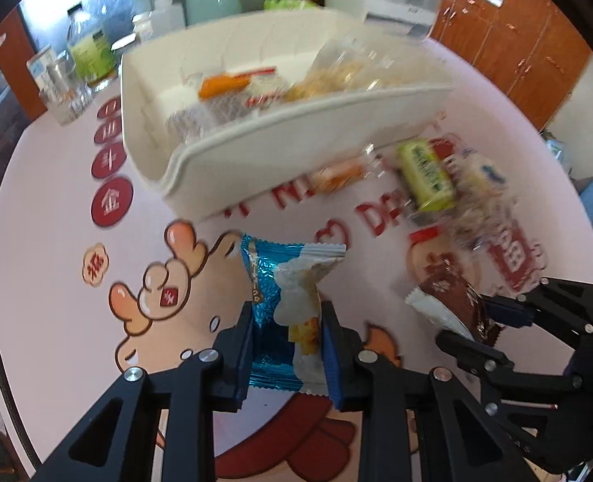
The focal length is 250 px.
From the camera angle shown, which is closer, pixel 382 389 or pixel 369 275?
pixel 382 389

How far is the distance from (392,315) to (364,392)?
0.389 feet

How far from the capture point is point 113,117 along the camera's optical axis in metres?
0.250

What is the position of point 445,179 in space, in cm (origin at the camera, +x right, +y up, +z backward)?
(13.5, 5.5, -19.3)

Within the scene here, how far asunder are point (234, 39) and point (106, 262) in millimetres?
310

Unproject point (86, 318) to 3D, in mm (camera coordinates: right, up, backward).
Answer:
(-177, -66, -150)

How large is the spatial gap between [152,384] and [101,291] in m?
0.151

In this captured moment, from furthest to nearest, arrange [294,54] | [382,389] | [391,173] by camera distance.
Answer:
[294,54] → [391,173] → [382,389]

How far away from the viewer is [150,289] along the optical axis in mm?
167

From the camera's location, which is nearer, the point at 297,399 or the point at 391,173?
the point at 297,399

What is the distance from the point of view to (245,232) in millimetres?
192

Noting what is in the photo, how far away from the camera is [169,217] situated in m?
0.193

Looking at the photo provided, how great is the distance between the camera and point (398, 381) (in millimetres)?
64

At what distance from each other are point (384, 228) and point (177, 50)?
1.045 feet

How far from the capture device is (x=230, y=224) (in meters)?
0.194

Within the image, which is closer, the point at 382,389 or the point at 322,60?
the point at 382,389

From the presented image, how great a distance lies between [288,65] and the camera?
29.9 centimetres

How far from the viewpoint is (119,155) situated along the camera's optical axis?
220mm

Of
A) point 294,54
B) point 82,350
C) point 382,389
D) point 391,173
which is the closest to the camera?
point 382,389

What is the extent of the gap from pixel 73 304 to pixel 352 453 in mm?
260

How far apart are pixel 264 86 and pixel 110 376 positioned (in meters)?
0.325

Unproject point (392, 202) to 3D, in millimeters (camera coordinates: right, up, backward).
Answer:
(87, 35, -215)

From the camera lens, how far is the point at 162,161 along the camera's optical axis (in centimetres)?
17.9
